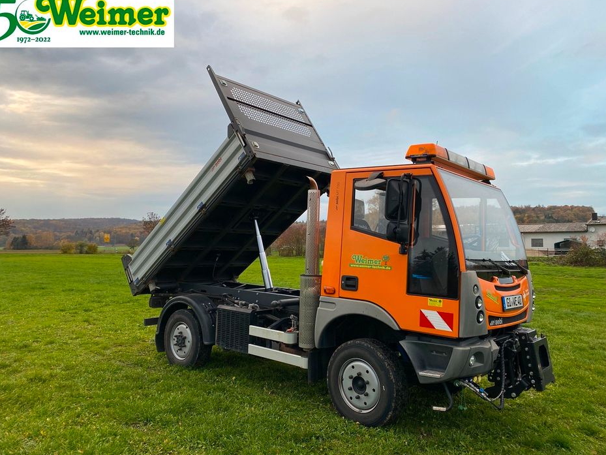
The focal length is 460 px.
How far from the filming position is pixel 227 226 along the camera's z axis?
697 cm

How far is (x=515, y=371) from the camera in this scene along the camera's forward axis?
470cm

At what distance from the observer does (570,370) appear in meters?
6.94

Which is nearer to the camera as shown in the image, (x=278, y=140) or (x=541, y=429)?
(x=541, y=429)

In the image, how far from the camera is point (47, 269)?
26465 millimetres

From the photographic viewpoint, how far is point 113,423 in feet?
15.7

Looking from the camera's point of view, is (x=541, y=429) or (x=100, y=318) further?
(x=100, y=318)

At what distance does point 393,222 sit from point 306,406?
7.92 feet

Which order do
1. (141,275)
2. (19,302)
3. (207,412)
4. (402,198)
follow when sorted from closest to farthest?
(402,198), (207,412), (141,275), (19,302)

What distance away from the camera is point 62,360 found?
7.25m

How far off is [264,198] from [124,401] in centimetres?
318

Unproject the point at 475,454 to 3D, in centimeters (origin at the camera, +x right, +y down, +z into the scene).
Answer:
(161, 210, 429)

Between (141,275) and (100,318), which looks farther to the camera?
(100,318)

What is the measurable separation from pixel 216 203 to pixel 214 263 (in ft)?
6.50

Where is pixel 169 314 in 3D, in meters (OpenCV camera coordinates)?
(-2.07, 1.36, 7.14)

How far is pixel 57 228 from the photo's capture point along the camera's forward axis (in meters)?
66.0

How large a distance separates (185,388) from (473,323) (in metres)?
3.63

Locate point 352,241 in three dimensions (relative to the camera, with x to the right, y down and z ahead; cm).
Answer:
(53, 15, 492)

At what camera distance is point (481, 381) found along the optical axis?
6.01 meters

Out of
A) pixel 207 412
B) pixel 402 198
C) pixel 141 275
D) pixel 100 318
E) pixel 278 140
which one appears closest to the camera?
pixel 402 198

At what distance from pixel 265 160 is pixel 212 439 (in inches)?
124

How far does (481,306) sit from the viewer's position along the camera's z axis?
425 cm

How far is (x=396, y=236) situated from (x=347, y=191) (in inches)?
35.9
